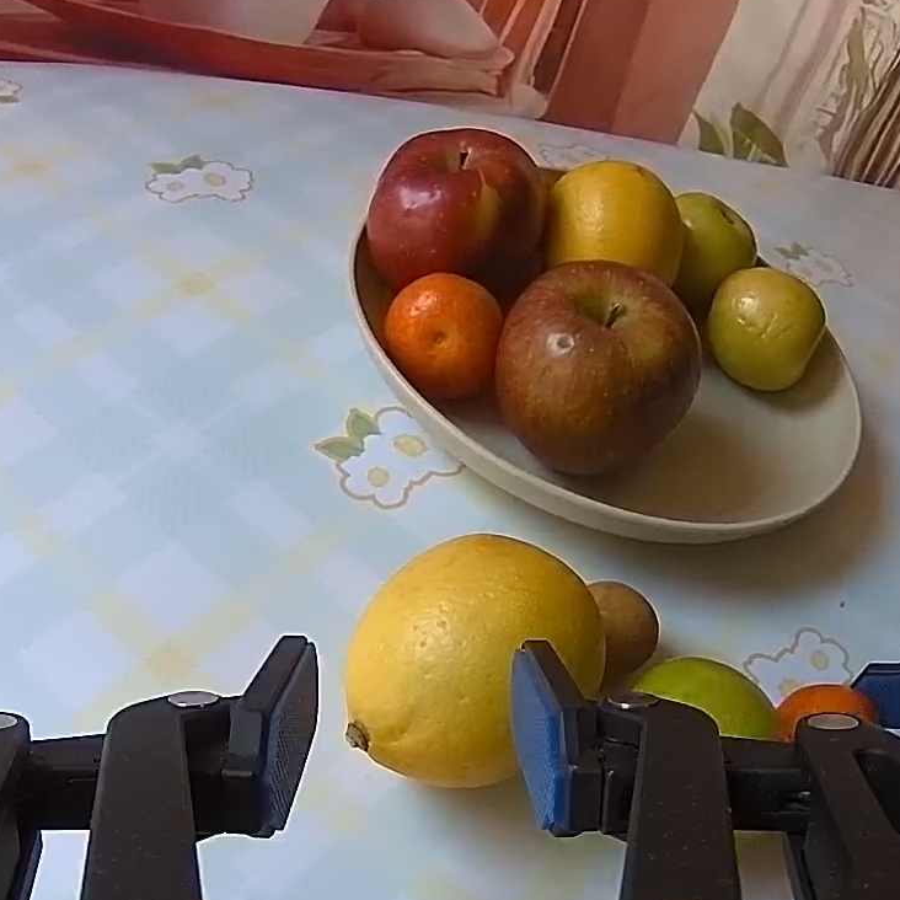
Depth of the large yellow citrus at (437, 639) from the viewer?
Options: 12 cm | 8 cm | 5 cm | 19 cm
19 cm
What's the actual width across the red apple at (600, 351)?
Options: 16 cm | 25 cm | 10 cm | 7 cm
7 cm
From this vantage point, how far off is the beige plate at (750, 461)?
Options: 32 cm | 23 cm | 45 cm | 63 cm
32 cm
